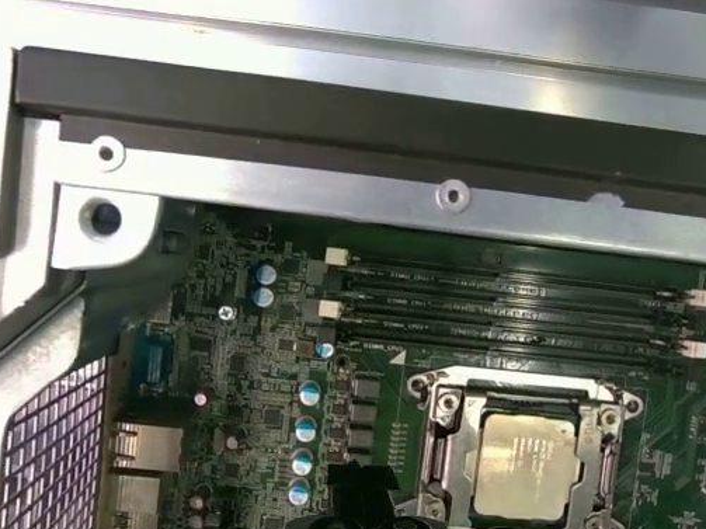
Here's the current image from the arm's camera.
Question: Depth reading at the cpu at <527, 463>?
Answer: Roughly 0.234 m

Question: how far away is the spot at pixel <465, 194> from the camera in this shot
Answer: Roughly 0.083 m

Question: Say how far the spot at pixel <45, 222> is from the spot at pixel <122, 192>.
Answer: Roughly 0.012 m

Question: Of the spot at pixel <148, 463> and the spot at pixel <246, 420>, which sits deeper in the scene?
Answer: The spot at pixel <246, 420>

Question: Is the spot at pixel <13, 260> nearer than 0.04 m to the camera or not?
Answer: No

